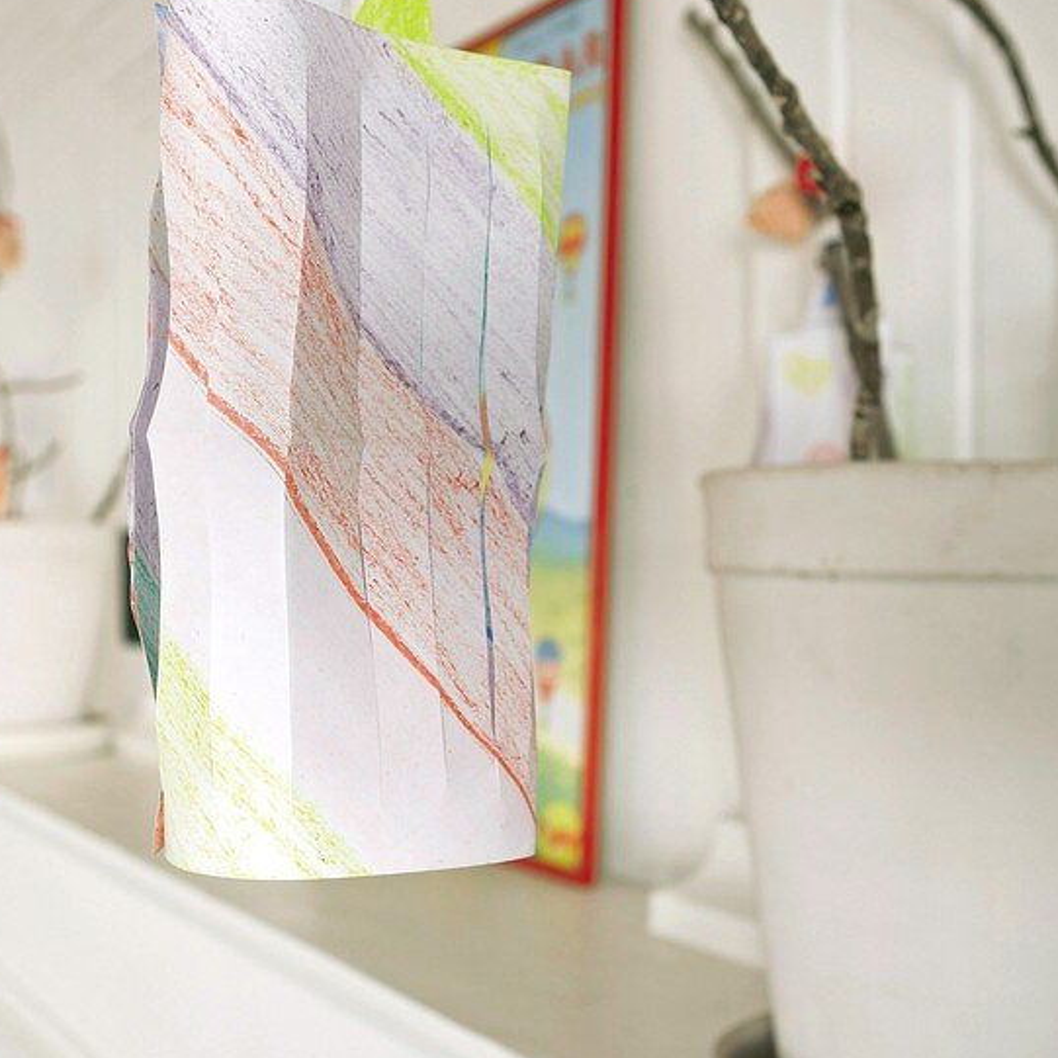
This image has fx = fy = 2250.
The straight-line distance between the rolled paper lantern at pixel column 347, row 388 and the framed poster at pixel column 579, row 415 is 58.1 centimetres.
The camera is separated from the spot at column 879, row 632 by 70.0 centimetres.
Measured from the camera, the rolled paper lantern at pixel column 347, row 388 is 56.3 centimetres away.
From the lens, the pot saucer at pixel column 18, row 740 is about 168.9 centimetres away.
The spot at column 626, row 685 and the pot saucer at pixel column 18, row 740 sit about 70.6 centimetres from each other.
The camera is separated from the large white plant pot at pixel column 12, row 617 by 170.8 centimetres.
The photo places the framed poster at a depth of 113.8 centimetres.
